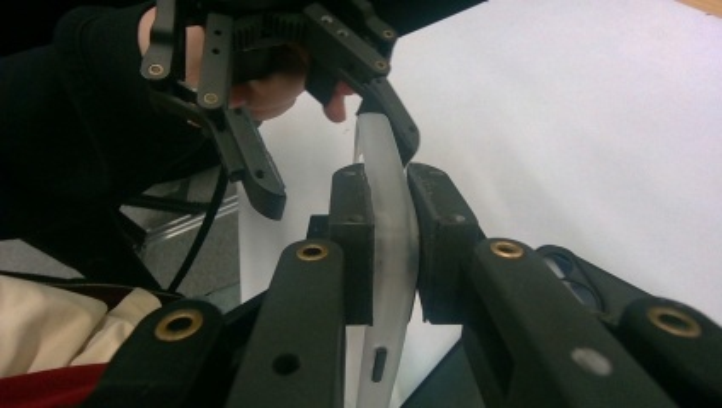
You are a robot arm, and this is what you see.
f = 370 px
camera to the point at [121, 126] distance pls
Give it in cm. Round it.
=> Around 25cm.
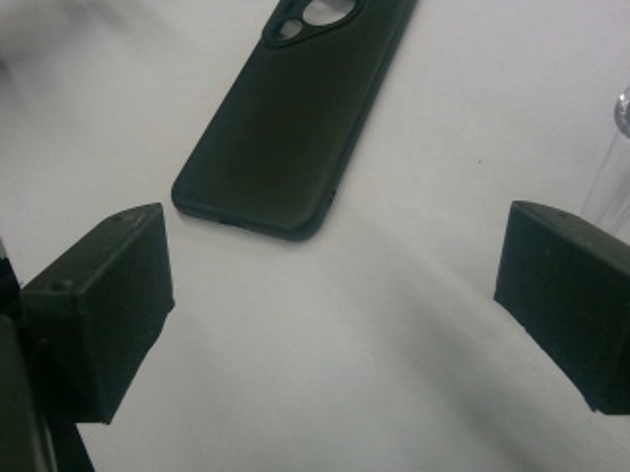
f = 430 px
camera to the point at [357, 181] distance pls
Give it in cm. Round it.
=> Around 18cm.
